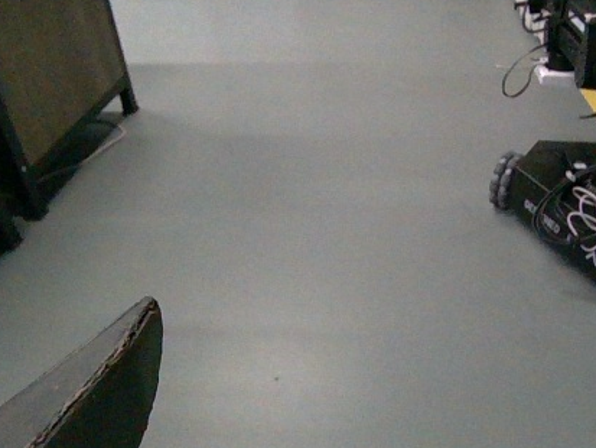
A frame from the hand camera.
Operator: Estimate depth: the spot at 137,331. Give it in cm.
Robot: 9.2 cm
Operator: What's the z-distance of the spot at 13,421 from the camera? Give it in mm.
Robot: 74 mm
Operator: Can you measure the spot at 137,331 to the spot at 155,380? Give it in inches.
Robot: 0.5 in
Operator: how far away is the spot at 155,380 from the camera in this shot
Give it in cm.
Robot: 10.1 cm
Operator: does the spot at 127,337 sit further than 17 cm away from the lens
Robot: no
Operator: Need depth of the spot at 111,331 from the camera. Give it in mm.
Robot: 90 mm
